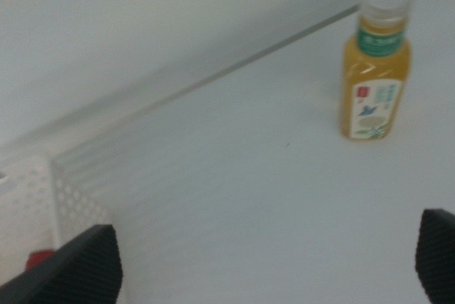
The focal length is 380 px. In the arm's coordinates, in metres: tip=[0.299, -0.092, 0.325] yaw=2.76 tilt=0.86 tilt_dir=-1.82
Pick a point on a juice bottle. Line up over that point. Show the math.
Juice bottle: pixel (376, 80)
Where the gripper would land: below the image
Error right in the image ≈ 0.085 m
Error up in the image ≈ 0.188 m
Image right, in the arm's axes = (cos(yaw), sin(yaw)) = (cos(2.76), sin(2.76)) = (-0.928, 0.372)
Image up, in the arm's axes = (-sin(yaw), cos(yaw)) = (-0.372, -0.928)
Move = error right · image right + error up · image up = 0.085 · (-0.928, 0.372) + 0.188 · (-0.372, -0.928) = (-0.149, -0.143) m
Target = tip + move = (0.299, -0.092) + (-0.149, -0.143) = (0.150, -0.235) m
Distance to move = √((-0.149)² + (-0.143)²) = 0.207 m
Lined up already (within 0.02 m)? 0.207 ≥ 0.02, so no
